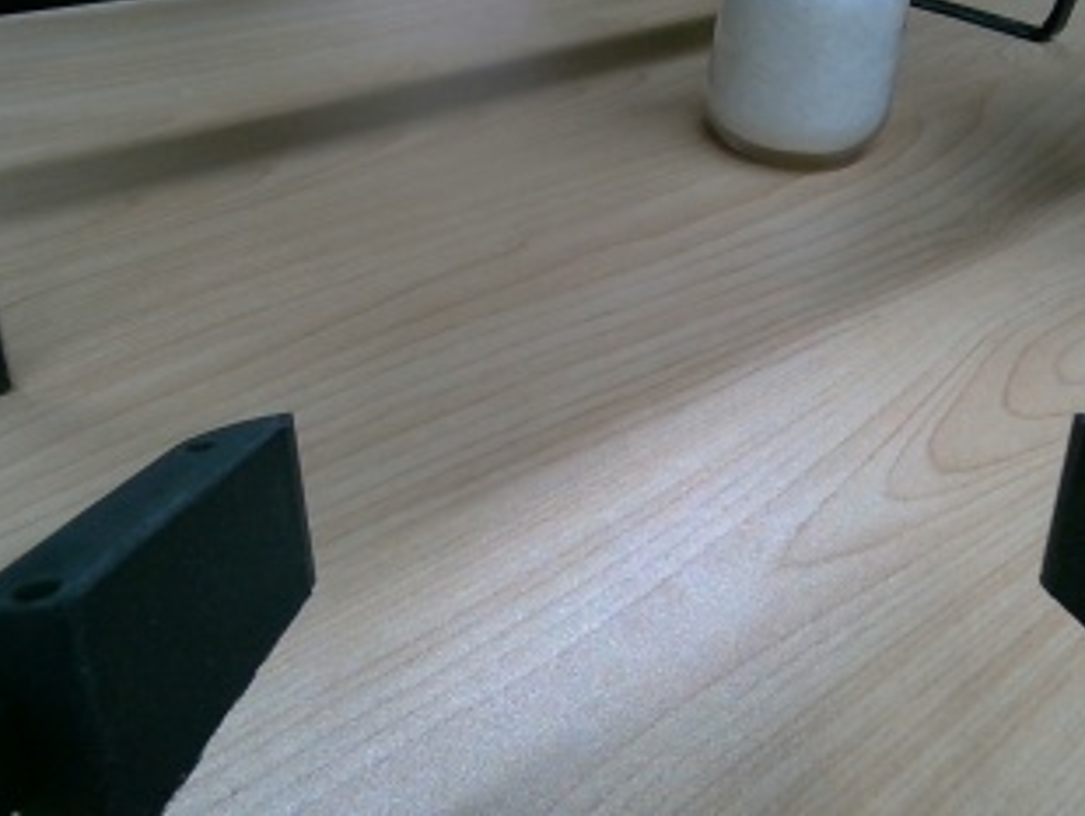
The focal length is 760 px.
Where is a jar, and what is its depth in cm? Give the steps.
Pixel: (806, 36)
Edges: (712, 71), (894, 71)
Size in pixels = 894 − 712 = 182 px
Actual size ≈ 8.6 cm
Distance from the camera = focal length × actual size / size in pixels = 760 × 8.6 / 182 = 35.9 cm
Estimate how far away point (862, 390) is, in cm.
25.5
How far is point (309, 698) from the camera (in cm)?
17.2
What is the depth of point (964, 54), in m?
0.510
